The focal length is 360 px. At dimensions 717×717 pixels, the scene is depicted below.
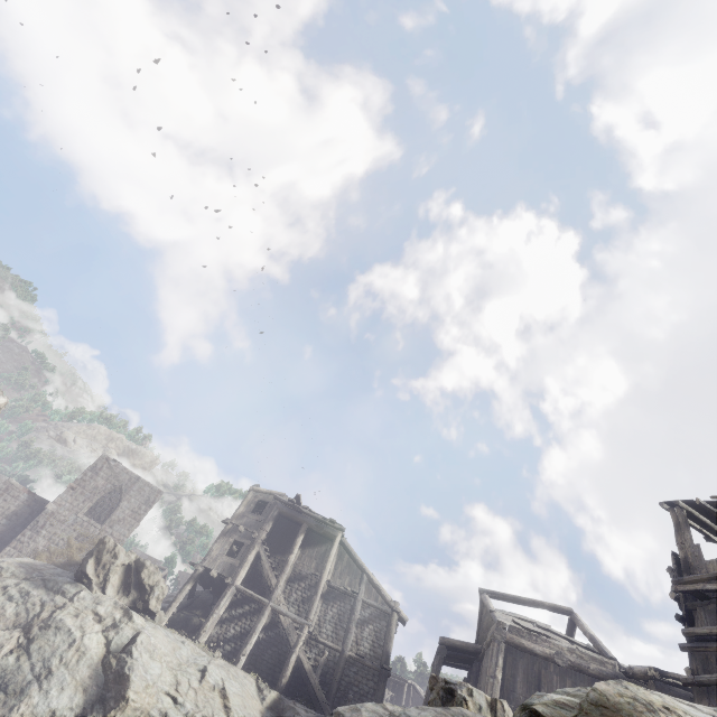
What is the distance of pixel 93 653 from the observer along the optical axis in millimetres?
13438

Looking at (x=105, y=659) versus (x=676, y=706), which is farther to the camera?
(x=105, y=659)

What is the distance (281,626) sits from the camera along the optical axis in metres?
21.3

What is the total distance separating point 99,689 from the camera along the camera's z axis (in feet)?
41.2

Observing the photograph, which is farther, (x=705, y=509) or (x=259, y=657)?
(x=259, y=657)

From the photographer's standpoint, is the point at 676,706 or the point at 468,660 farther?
the point at 468,660

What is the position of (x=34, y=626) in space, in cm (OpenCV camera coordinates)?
(-1258, 1041, 1391)

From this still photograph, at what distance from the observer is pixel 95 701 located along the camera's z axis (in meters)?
12.3

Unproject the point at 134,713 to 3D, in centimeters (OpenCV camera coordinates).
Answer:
(-768, 1219, 1232)

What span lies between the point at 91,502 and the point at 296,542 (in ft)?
58.8

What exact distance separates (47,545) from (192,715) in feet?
67.0

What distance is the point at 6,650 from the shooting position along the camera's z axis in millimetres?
13062

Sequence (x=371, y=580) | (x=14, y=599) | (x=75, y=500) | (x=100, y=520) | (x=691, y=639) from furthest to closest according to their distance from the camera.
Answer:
1. (x=100, y=520)
2. (x=75, y=500)
3. (x=371, y=580)
4. (x=14, y=599)
5. (x=691, y=639)

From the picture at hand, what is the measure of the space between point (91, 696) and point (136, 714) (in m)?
1.67

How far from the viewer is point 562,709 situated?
202cm

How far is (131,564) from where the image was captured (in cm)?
1709

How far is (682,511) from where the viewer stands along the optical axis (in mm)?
12742

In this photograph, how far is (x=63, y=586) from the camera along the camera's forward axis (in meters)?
15.7

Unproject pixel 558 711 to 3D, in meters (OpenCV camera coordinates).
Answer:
(1.11, 1.97, 2.00)

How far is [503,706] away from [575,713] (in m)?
6.02

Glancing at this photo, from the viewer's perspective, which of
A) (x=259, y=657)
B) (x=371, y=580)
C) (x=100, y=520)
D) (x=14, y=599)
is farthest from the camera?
(x=100, y=520)

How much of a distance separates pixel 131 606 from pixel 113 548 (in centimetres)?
273

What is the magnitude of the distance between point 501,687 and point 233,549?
60.5 feet
